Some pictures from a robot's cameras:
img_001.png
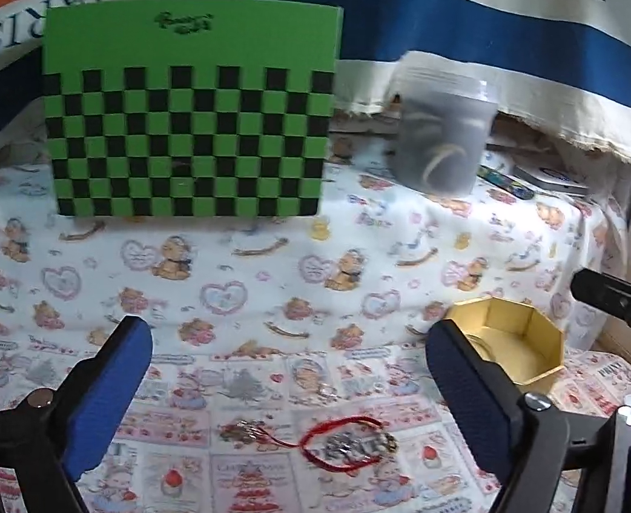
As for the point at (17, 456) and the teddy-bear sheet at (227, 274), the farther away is the teddy-bear sheet at (227, 274).
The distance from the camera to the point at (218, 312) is 283 millimeters.
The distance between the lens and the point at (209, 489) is 193 millimeters.
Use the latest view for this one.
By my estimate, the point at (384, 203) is 272 millimeters from the camera.
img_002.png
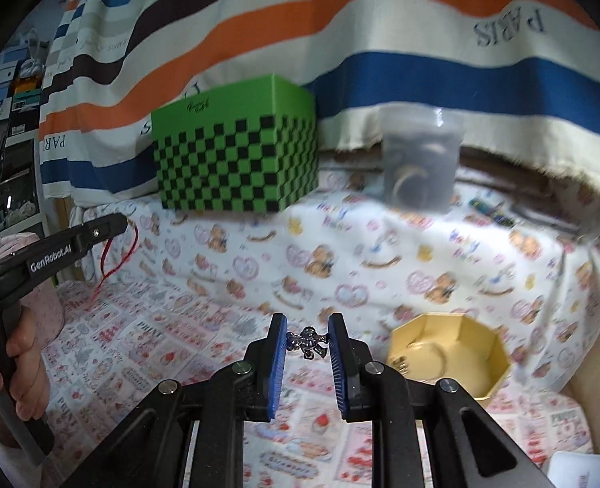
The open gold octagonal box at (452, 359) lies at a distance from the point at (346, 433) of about 138 millimeters.
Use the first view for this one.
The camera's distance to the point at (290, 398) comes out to 275 millimeters.
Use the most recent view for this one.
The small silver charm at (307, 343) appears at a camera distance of 117 millimeters.
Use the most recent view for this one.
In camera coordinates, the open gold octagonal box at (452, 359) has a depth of 202 millimeters.
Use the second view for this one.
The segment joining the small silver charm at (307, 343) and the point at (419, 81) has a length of 282 millimeters.
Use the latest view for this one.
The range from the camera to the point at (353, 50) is 194 millimeters.
